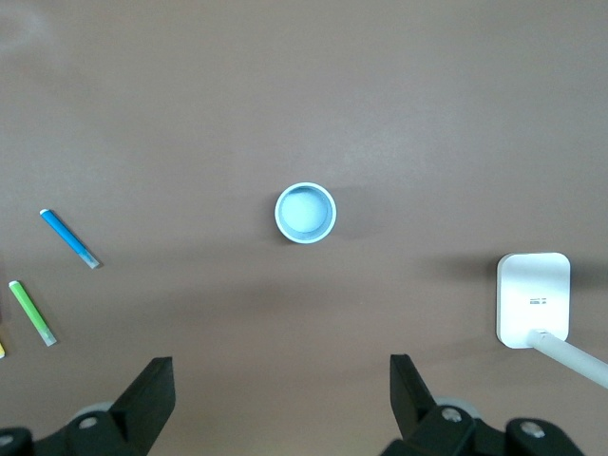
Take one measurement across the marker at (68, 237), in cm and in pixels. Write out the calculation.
Real span ≈ 13.2 cm
Edges: (43, 210), (96, 267)
Span in pixels = √((96 − 43)² + (267 − 210)²) = 78 px
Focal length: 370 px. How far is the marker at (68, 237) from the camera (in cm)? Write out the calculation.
Depth = focal length × real span ÷ span in pixels = 370 × 13.2 ÷ 78 = 62.6 cm
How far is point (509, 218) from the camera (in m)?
0.632
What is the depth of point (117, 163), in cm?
63.0
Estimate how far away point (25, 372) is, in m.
0.672
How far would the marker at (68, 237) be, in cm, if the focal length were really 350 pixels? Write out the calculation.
Depth = focal length × real span ÷ span in pixels = 350 × 13.2 ÷ 78 = 59.2 cm
